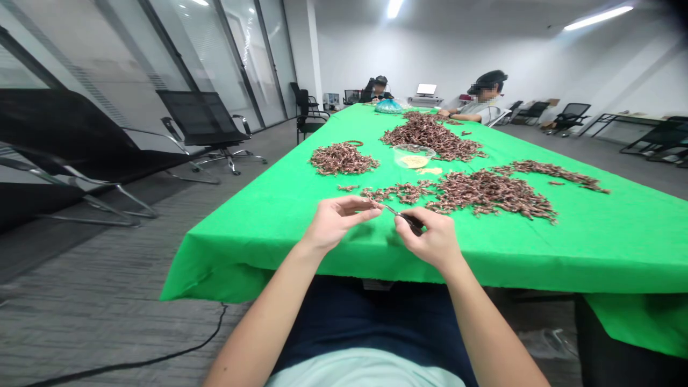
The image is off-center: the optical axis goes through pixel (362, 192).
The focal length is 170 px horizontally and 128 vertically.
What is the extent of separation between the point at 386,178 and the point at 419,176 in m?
0.11

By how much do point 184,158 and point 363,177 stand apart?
237.4 centimetres

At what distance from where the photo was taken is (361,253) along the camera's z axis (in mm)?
301

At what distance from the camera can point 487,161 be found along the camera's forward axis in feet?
2.16

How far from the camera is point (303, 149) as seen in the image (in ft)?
2.08

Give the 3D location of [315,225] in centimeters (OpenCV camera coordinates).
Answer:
(-6.9, 6.5, 24.9)

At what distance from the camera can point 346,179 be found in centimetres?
47.0

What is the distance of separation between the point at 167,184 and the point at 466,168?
2.25 meters

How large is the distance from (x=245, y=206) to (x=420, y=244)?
337mm

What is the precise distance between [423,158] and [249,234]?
0.56 metres

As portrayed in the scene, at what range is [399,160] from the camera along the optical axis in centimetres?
58.8

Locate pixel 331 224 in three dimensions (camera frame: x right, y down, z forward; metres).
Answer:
(-0.044, 0.060, 0.242)

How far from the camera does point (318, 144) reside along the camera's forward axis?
68.6 centimetres

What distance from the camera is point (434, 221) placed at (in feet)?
0.81

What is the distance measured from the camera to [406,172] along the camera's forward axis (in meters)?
0.54

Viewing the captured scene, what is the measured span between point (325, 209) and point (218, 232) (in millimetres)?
192

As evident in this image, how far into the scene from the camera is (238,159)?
77.76 inches

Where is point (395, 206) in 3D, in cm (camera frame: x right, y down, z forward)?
(7.5, 4.1, 38.7)
